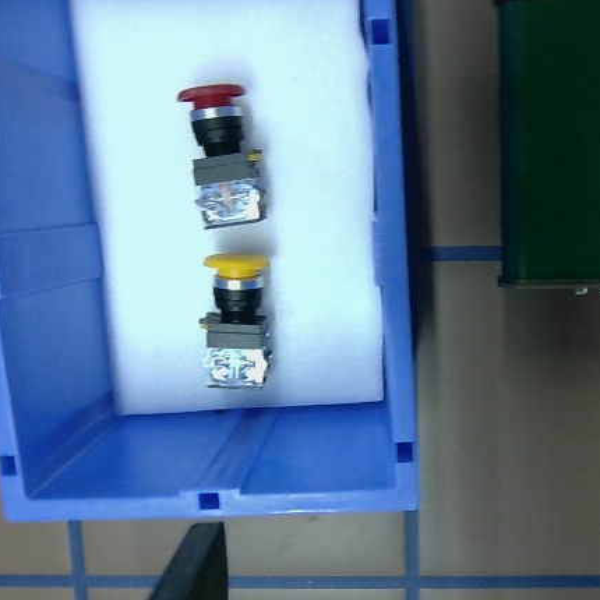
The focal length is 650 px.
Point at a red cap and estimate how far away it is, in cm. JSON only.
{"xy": [218, 94], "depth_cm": 37.3}
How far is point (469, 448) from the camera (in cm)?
44.7
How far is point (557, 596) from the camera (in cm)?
46.5
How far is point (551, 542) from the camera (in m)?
0.459
